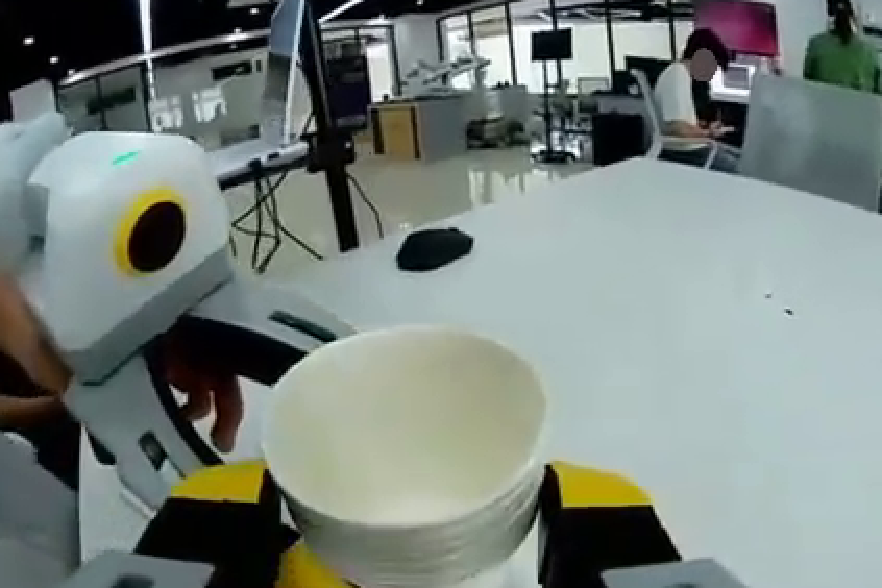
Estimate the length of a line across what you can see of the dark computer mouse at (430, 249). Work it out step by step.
True size: about 9.4 cm
Opposite edges: (398, 252), (473, 246)
Size in the image = sqrt((473 - 398)^2 + (252 - 246)^2) = 75 px
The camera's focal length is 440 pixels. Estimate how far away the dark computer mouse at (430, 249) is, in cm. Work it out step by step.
Depth = focal length * true size / size in the image = 440 * 9.4 / 75 = 55.1 cm
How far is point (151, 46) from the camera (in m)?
4.86
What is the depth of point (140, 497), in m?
0.10
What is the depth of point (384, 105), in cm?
515.2
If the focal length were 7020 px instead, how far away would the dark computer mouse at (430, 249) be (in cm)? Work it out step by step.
Depth = focal length * true size / size in the image = 7020 * 9.4 / 75 = 879.8 cm
